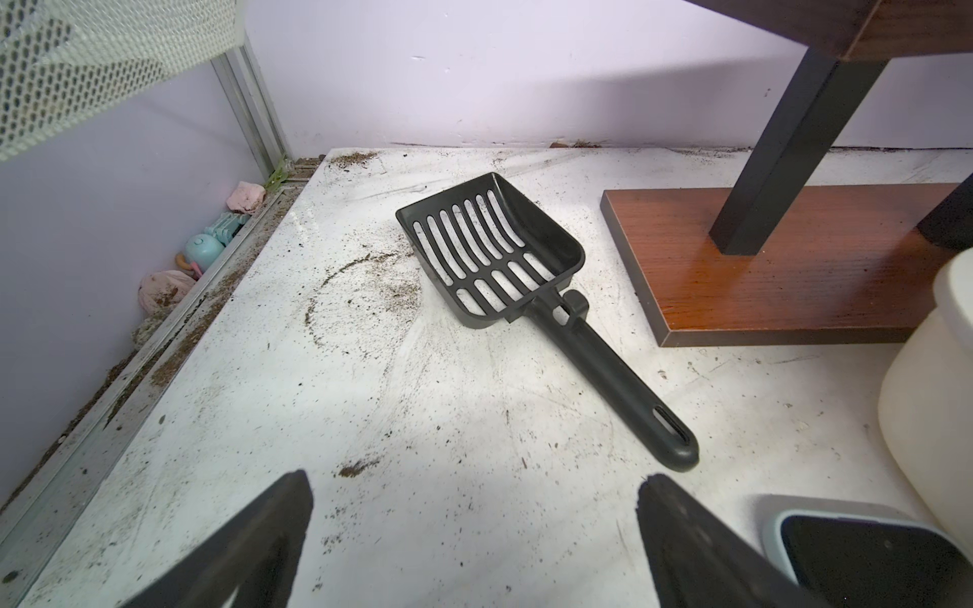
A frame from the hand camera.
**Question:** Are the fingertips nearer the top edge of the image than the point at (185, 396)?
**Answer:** no

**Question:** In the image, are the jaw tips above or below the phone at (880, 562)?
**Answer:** above

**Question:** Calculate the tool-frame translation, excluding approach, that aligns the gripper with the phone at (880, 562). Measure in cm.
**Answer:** 16.3 right / 6.4 down

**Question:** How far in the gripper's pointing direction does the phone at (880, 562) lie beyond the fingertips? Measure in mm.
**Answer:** 16

